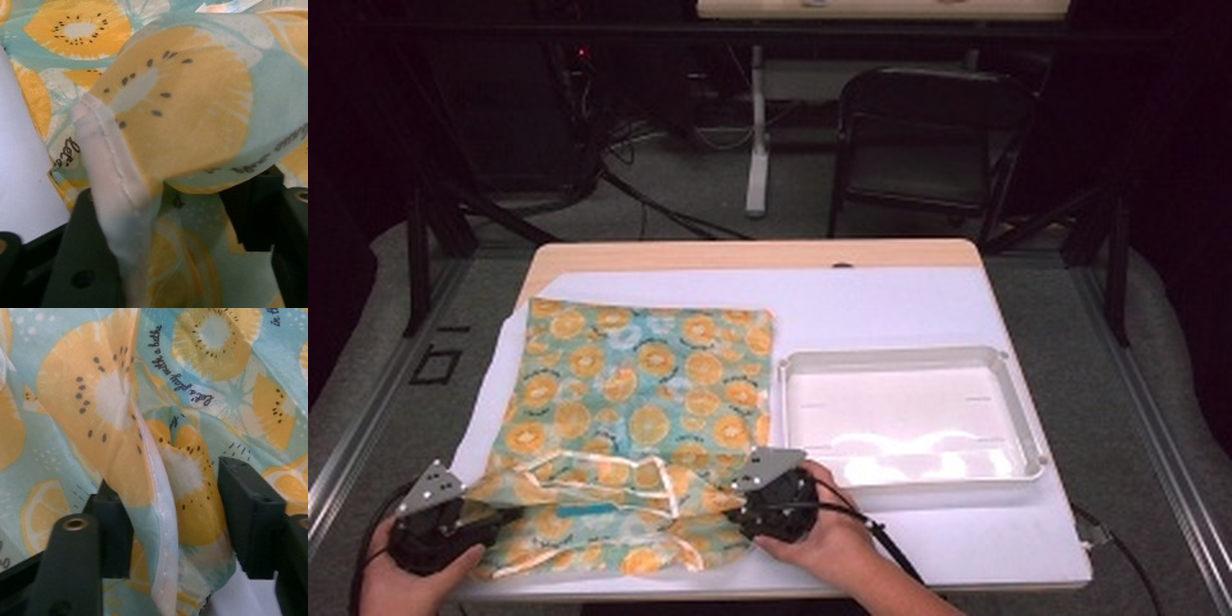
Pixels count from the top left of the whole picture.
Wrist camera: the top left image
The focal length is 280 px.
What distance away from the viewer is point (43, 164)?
0.397 ft

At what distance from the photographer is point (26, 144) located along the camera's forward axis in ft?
0.420

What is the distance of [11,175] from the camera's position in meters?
0.122

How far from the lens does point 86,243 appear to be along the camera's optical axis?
62 mm

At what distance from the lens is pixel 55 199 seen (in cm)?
10.3

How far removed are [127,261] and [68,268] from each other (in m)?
0.012

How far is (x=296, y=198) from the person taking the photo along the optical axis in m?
0.071

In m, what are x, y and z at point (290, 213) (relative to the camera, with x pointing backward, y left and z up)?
(-0.068, -0.034, -0.015)

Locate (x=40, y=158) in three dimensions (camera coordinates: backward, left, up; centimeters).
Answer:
(-12.4, 4.9, -0.2)

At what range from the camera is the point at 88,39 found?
0.492 ft

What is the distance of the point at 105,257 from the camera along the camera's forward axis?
5.8 cm
